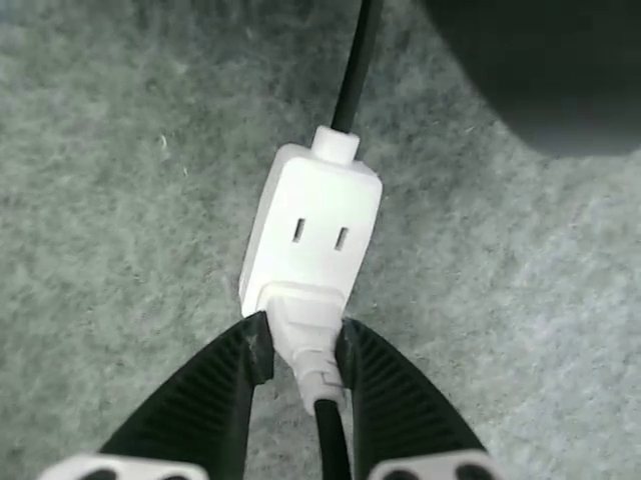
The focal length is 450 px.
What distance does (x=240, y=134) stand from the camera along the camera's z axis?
122mm

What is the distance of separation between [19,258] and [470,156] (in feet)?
0.433

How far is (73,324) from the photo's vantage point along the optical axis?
0.444 ft

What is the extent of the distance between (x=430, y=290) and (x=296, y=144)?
0.069 meters

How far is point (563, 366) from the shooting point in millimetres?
182

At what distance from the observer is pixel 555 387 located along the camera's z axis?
0.186 metres

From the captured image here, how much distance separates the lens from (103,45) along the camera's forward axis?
108mm

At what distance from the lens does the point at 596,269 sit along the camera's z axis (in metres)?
0.163

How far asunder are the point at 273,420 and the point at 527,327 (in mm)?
100

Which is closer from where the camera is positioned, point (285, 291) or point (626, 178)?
point (285, 291)

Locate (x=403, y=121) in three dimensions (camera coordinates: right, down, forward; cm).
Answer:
(2.1, -3.4, 12.9)

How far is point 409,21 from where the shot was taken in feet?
0.386

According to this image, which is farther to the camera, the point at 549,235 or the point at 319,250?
the point at 549,235

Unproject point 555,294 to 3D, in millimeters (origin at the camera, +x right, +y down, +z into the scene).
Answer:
(82, 20, 165)

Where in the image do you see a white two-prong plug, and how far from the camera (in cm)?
(301, 309), 11.7 cm

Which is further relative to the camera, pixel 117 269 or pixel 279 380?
pixel 279 380

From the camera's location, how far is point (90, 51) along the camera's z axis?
0.354 ft

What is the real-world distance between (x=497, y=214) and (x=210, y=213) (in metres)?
0.090

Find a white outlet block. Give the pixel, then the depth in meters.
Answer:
(315,235), 0.116 meters
